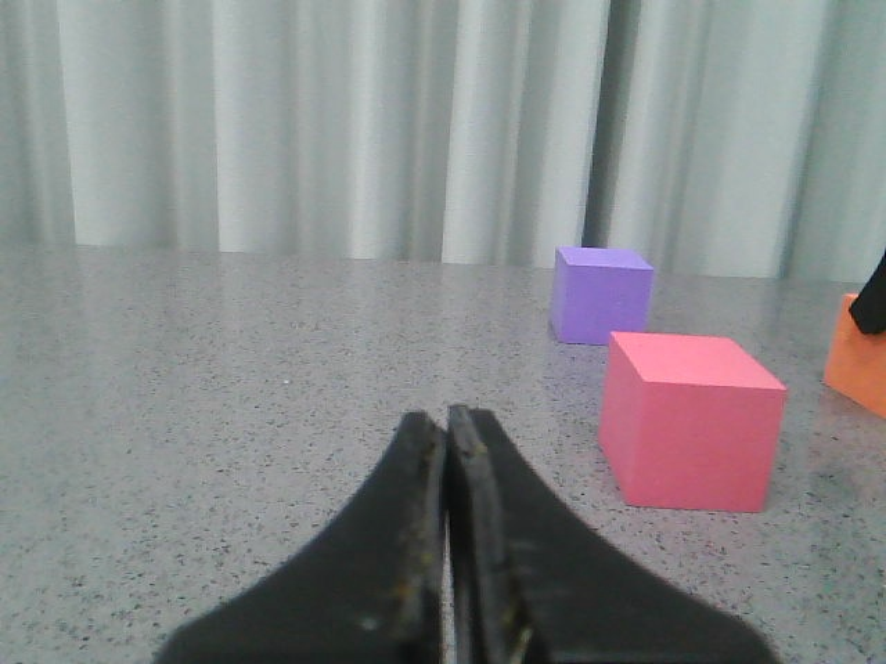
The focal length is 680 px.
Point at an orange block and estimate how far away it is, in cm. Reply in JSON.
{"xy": [856, 360], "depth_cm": 42.7}
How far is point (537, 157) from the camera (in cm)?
70.7
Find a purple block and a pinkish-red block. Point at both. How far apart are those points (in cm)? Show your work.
Purple block: at (601, 284), depth ≈ 48.5 cm
Pinkish-red block: at (690, 421), depth ≈ 28.9 cm
Offset across the image ≈ 6.4 cm
Depth offset = 48.5 − 28.9 = 19.6 cm
Distance = √(offset across the image² + depth offset²) = √(6.4² + 19.6²) = 20.6 cm
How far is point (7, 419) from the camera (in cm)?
34.7
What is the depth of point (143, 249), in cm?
69.7
